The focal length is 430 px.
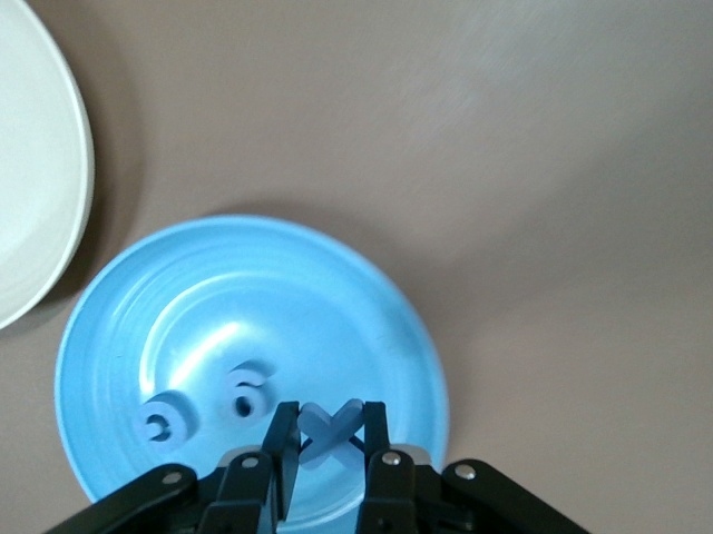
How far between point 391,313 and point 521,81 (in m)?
0.127

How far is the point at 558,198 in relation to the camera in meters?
0.212

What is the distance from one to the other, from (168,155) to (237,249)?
6.3cm

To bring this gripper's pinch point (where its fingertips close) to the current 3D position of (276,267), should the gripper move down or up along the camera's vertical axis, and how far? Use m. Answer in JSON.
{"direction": "up", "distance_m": 0.060}

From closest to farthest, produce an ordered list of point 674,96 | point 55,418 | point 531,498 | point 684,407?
1. point 531,498
2. point 674,96
3. point 684,407
4. point 55,418

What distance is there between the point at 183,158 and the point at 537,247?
0.187 metres

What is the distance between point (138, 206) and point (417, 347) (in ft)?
0.536

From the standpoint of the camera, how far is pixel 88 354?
0.225 meters

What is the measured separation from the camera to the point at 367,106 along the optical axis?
0.212 m

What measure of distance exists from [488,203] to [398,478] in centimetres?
14.7

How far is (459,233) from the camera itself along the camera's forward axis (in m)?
0.218

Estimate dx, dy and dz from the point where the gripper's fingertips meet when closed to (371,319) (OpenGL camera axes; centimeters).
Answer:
(1.7, 3.4, -5.4)

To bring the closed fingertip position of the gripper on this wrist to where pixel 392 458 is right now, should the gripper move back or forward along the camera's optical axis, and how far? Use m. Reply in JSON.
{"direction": "back", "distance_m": 0.048}

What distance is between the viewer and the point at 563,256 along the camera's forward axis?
0.216m

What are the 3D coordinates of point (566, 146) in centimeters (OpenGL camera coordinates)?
(10.1, 5.9, -20.8)

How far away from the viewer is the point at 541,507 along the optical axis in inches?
3.76

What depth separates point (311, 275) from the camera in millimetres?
218

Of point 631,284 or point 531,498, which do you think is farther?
point 631,284

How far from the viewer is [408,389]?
0.708ft

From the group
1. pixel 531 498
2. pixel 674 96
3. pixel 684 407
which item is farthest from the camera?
pixel 684 407

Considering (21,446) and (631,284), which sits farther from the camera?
(21,446)

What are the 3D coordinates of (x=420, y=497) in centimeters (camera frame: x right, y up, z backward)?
(1.5, -5.7, -10.6)

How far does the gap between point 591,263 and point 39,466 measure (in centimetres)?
33.7

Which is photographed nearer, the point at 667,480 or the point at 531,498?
the point at 531,498

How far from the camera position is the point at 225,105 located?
217 mm

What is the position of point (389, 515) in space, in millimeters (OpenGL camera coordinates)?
(6, -51, -88)

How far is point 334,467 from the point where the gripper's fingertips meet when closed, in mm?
86
